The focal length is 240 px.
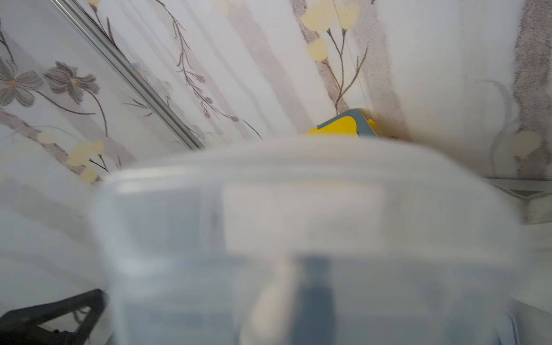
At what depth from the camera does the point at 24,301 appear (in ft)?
1.845

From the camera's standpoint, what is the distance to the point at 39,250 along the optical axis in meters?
0.575

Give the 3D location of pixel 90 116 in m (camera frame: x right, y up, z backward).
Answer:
(-0.495, 0.140, -0.626)

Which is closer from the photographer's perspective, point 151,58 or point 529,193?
point 529,193

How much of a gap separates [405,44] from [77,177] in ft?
2.526

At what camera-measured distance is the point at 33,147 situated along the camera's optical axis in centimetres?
55.0

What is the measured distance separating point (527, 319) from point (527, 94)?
0.811 feet

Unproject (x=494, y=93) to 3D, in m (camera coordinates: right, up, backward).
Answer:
(0.286, 0.098, -0.319)

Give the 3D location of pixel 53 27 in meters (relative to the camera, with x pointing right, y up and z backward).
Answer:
(-0.540, 0.329, -0.554)

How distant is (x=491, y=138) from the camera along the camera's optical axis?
1.194 ft

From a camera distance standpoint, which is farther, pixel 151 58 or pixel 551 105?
pixel 151 58

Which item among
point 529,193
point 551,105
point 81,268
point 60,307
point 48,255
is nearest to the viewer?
point 60,307

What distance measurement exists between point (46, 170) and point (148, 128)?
0.855ft

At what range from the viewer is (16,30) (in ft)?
1.673

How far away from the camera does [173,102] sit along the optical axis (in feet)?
2.353

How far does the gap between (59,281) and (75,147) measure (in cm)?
31.3

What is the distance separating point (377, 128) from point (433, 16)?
19.0 centimetres

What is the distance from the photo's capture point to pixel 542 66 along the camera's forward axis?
276 millimetres

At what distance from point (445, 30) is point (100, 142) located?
0.780 meters

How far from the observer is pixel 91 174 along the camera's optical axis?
64.0cm

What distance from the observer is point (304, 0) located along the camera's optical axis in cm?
34.7

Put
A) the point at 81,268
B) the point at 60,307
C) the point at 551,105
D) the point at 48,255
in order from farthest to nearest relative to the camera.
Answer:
the point at 81,268
the point at 48,255
the point at 551,105
the point at 60,307
